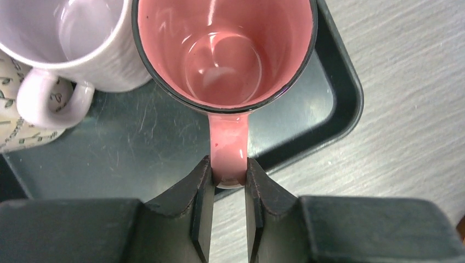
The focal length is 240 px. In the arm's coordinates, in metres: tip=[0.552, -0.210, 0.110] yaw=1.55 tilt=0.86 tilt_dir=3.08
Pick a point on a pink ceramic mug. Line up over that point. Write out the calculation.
Pink ceramic mug: pixel (225, 49)
Spot straight below the gripper: (228, 161)
Gap right in the image ≈ -0.002 m
Gap up in the image ≈ 0.073 m
Image right, in the arm's axes = (cos(yaw), sin(yaw)) = (cos(1.55), sin(1.55)) = (0.021, 1.000)
Image up, in the arm's axes = (-sin(yaw), cos(yaw)) = (-1.000, 0.021)
Move = gap right × image right + gap up × image up = -0.002 × (0.021, 1.000) + 0.073 × (-1.000, 0.021) = (-0.073, 0.000) m
Target = tip + move = (0.552, -0.210) + (-0.073, 0.000) = (0.479, -0.210) m
Distance to move = √((-0.073)² + 0.000²) = 0.073 m
Lined up before moving (within 0.02 m)? 0.073 ≥ 0.02, so no
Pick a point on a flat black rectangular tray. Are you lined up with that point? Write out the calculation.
Flat black rectangular tray: pixel (137, 156)
Spot straight below the gripper: (228, 161)
Gap right in the image ≈ -0.087 m
Gap up in the image ≈ -0.006 m, after correcting for the viewing angle (in raw pixels, the point is above the landing spot)
Image right, in the arm's axes = (cos(yaw), sin(yaw)) = (cos(1.55), sin(1.55)) = (0.021, 1.000)
Image up, in the arm's axes = (-sin(yaw), cos(yaw)) = (-1.000, 0.021)
Move = gap right × image right + gap up × image up = -0.087 × (0.021, 1.000) + (-0.006) × (-1.000, 0.021) = (0.004, -0.087) m
Target = tip + move = (0.552, -0.210) + (0.004, -0.087) = (0.556, -0.297) m
Distance to move = √(0.004² + (-0.087)²) = 0.087 m
Lined up (within 0.02 m)? 0.087 ≥ 0.02, so no
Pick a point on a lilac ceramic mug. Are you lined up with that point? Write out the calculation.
Lilac ceramic mug: pixel (83, 33)
Spot straight below the gripper: (228, 161)
Gap right in the image ≈ -0.130 m
Gap up in the image ≈ 0.107 m
Image right, in the arm's axes = (cos(yaw), sin(yaw)) = (cos(1.55), sin(1.55)) = (0.021, 1.000)
Image up, in the arm's axes = (-sin(yaw), cos(yaw)) = (-1.000, 0.021)
Move = gap right × image right + gap up × image up = -0.130 × (0.021, 1.000) + 0.107 × (-1.000, 0.021) = (-0.110, -0.128) m
Target = tip + move = (0.552, -0.210) + (-0.110, -0.128) = (0.442, -0.338) m
Distance to move = √((-0.110)² + (-0.128)²) = 0.169 m
Lined up (within 0.02 m)? 0.169 ≥ 0.02, so no
